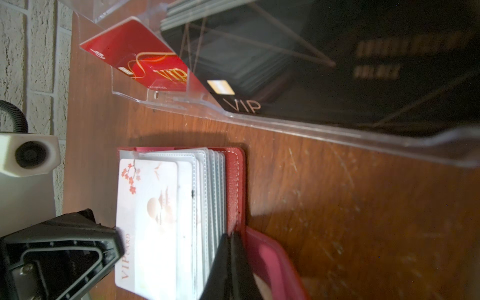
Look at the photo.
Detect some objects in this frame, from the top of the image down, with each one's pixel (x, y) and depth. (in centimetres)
red VIP card: [129, 46], 8.8 cm
black VIP card: [412, 68], 3.4 cm
red card holder: [235, 161], 9.5 cm
white VIP card: [146, 223], 10.8 cm

